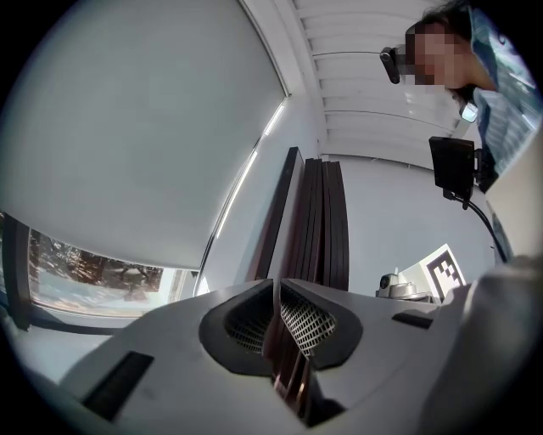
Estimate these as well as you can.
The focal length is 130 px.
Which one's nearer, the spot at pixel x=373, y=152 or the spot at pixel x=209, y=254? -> The spot at pixel x=209, y=254.
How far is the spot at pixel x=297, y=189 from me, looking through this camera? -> About 32.2 inches.
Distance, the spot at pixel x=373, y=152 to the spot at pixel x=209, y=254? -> About 96.5 inches.
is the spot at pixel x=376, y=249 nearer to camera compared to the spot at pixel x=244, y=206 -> No.
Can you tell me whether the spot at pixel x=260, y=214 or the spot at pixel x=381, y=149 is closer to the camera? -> The spot at pixel x=260, y=214.
